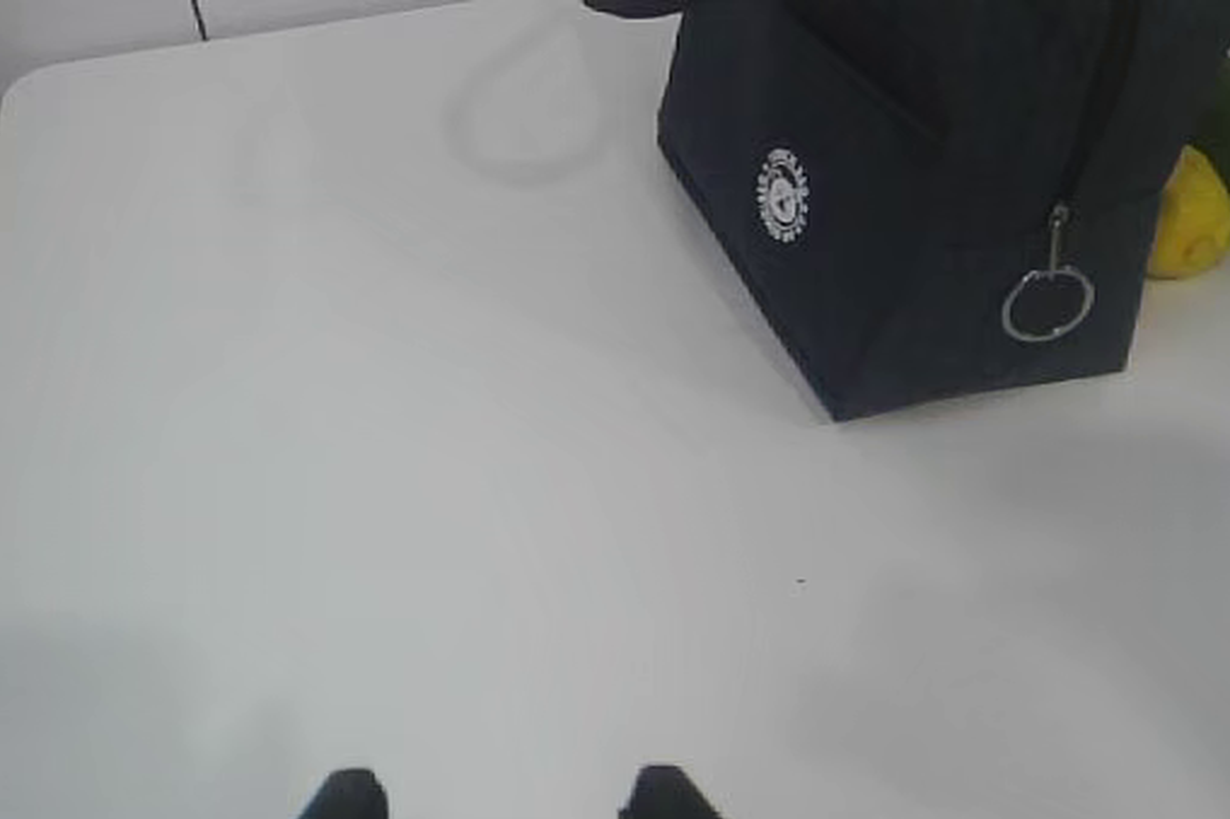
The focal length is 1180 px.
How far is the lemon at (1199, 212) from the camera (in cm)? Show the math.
Physical size ≈ 3.9 cm
Edges: (1186, 276), (1210, 165)
Size in pixels = sqrt((1210 - 1186)^2 + (276 - 165)^2) = 114 px
Depth = focal length * physical size / size in pixels = 1180 * 3.9 / 114 = 40.4 cm
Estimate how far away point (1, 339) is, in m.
0.474
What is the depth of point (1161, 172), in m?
0.359
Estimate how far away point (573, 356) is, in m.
0.441
